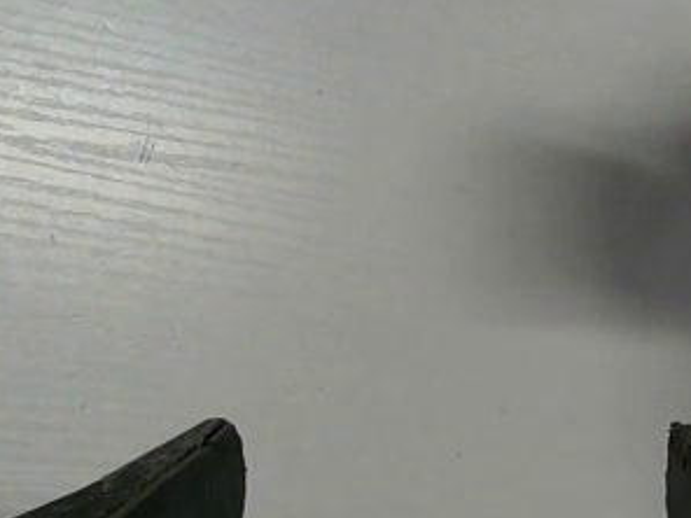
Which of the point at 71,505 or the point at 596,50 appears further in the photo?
the point at 596,50

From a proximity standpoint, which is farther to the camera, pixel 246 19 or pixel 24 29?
pixel 246 19

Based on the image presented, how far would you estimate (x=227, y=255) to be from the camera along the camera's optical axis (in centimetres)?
27.7

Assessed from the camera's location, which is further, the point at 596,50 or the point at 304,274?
the point at 596,50

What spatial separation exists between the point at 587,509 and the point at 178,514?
9.52 inches

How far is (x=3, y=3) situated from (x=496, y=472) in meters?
0.204

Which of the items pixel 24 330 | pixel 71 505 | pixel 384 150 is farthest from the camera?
pixel 384 150

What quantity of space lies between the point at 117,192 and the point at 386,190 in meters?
0.084

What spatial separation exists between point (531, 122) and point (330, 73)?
0.259ft

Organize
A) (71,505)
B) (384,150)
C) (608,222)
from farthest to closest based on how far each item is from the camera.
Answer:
(608,222), (384,150), (71,505)

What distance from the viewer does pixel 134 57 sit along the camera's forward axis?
10.66 inches

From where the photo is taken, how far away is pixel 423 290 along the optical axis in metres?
0.305

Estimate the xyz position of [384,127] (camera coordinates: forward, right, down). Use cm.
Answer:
(30.4, 1.3, -4.2)

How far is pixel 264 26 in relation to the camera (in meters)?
0.289

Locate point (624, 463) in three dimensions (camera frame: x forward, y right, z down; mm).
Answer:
(337, 107, 78)

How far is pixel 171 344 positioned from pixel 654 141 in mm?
207

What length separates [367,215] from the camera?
0.298 meters

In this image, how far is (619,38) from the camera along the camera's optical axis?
354 mm

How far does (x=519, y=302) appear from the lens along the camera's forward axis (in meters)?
0.321

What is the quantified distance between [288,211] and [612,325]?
13.6 cm

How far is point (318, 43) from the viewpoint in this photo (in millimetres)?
296

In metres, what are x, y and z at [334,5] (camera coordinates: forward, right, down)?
(0.300, -0.002, -0.079)

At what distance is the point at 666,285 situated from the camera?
0.354 m
